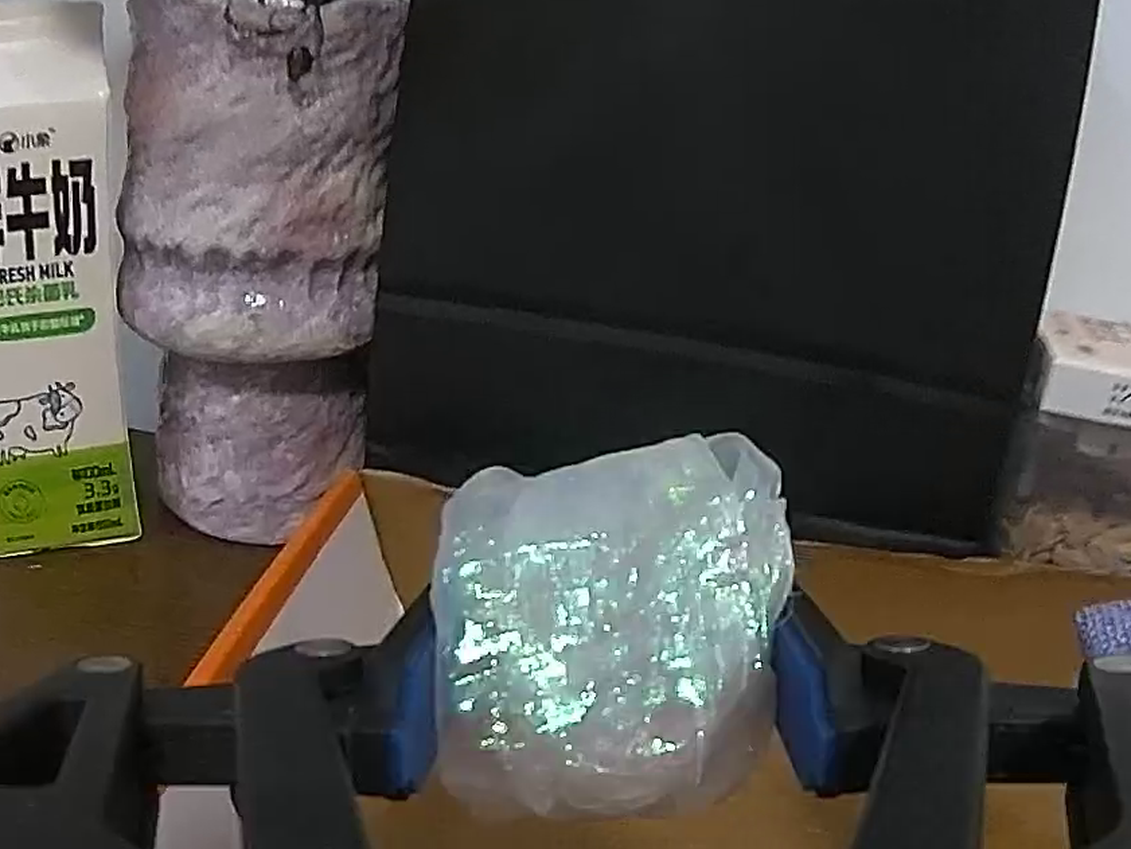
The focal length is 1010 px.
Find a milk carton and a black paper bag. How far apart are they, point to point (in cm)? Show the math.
Milk carton: pixel (26, 93), depth ≈ 33.5 cm
Black paper bag: pixel (743, 100), depth ≈ 35.1 cm
Gap in the image plane ≈ 27.7 cm
Depth gap = 35.1 - 33.5 = 1.6 cm
Total distance = √(gap in the image plane² + depth gap²) = √(27.7² + 1.6²) = 27.7 cm
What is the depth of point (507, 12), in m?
0.353
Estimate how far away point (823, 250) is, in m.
0.361
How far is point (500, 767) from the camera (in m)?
0.120
